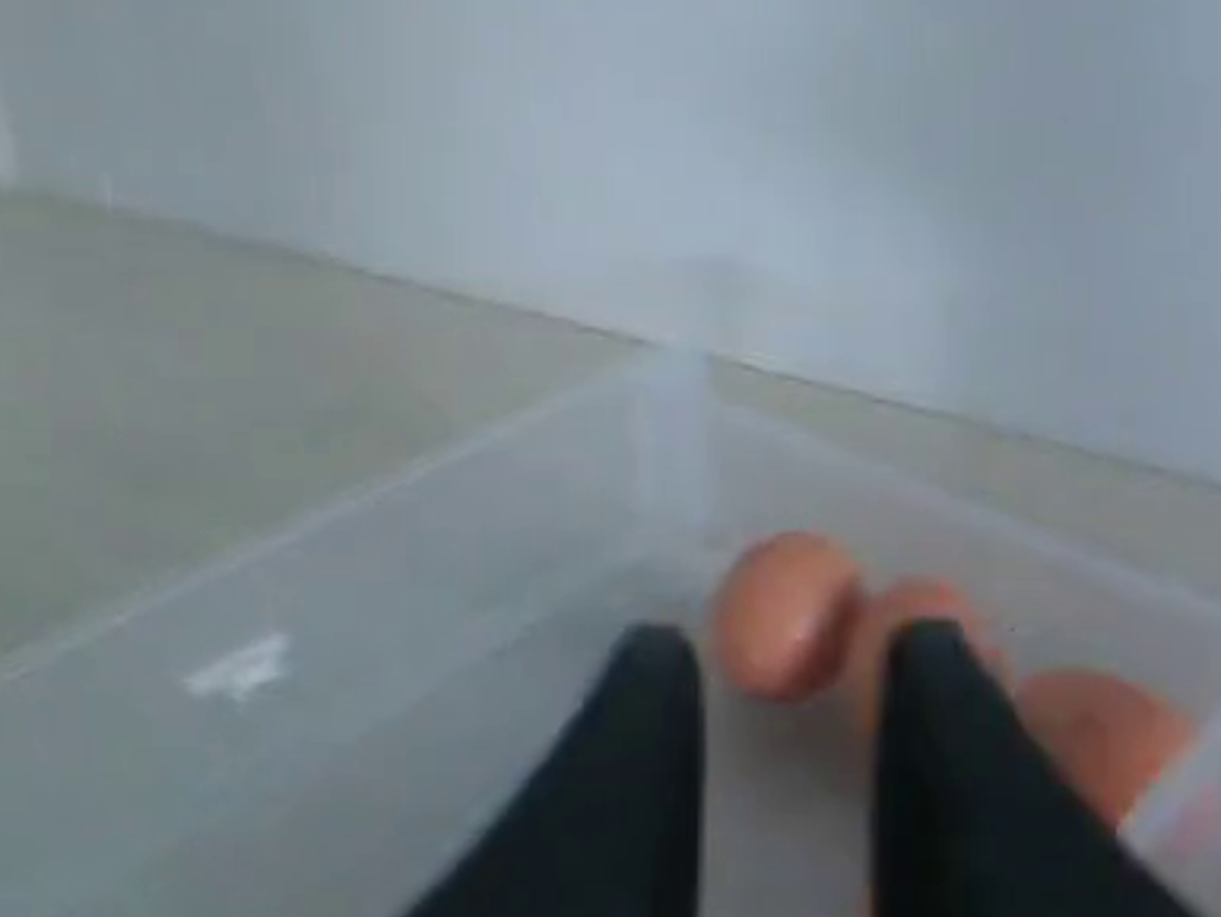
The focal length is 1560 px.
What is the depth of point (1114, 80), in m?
0.542
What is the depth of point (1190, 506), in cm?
57.4
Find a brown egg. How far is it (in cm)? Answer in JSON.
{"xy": [788, 601], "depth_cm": 44.2}
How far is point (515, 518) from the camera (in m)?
0.498
